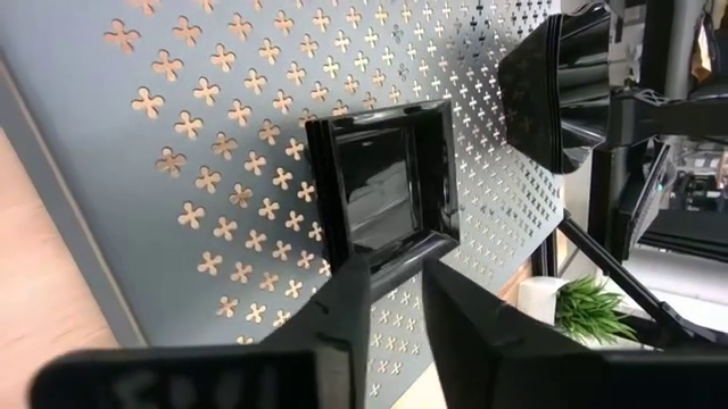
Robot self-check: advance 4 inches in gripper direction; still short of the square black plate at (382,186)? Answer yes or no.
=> No
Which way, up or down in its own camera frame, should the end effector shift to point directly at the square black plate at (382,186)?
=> Up
